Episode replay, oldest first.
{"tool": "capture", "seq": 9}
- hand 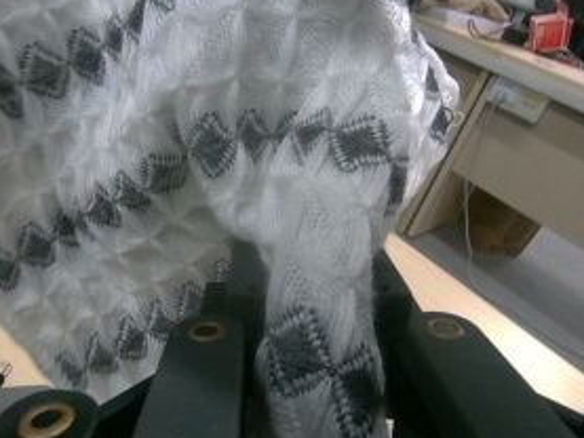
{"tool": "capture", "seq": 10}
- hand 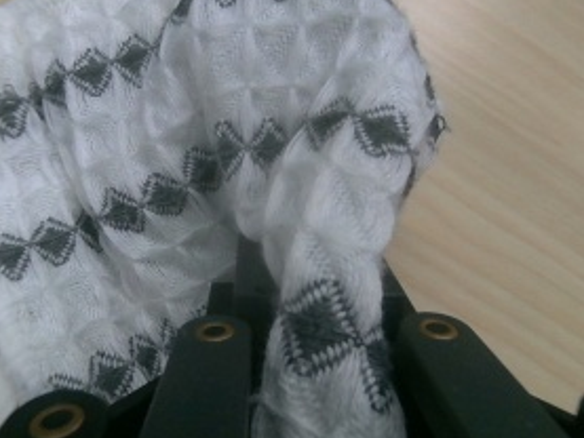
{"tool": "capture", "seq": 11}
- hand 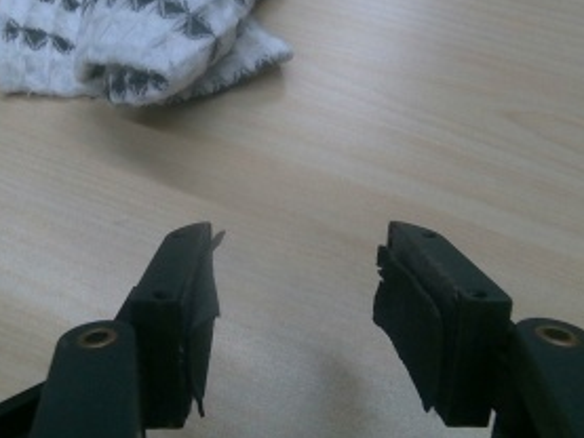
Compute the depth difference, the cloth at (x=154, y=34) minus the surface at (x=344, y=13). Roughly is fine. -86 millimetres
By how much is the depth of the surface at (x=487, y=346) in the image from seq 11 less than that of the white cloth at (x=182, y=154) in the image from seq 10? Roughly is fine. 26 millimetres
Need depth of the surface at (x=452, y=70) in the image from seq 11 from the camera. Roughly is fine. 211 millimetres
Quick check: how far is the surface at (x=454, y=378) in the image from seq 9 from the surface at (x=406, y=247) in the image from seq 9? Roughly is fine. 512 millimetres
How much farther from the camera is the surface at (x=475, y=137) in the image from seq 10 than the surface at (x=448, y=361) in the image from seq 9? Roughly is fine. 127 millimetres
